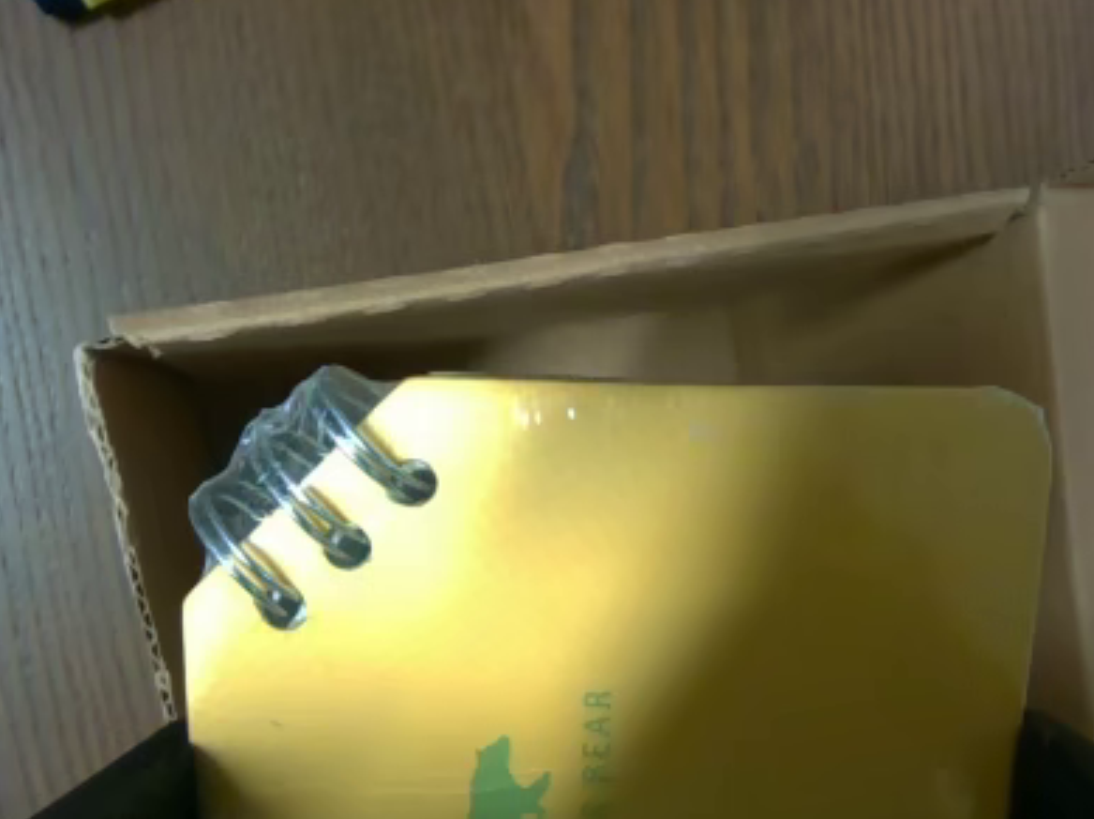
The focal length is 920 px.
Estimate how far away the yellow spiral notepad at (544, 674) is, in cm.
8.1
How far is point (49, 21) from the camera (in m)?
0.185
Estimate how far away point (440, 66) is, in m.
0.210
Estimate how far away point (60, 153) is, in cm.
18.7
